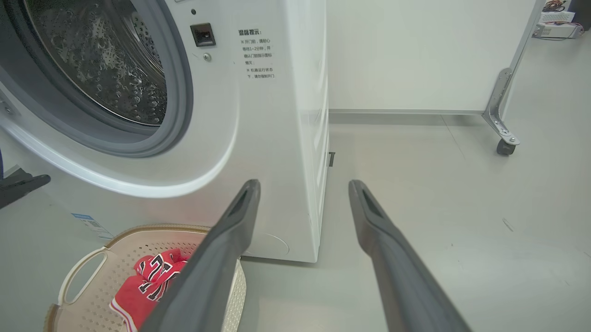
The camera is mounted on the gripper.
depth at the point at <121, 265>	436 mm
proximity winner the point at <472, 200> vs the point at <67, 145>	the point at <67, 145>
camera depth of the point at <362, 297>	436 mm
